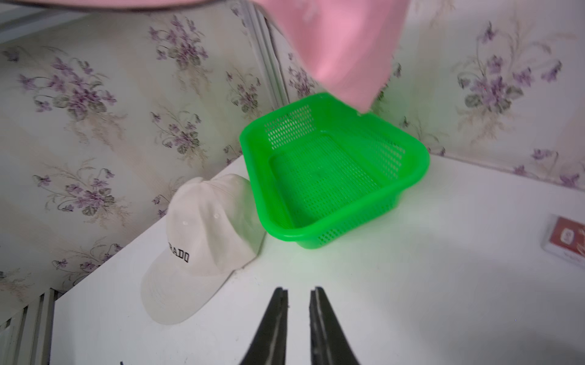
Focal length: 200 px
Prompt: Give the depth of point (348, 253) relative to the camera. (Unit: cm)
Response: 32.5 centimeters

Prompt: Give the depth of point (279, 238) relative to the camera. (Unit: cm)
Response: 26.8 centimeters

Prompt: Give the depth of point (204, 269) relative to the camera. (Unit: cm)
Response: 34.2 centimeters

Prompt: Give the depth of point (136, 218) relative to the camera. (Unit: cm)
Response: 53.4 centimeters

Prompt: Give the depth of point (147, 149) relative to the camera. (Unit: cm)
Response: 50.8 centimeters

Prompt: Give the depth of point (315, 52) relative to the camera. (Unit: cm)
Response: 11.5 centimeters

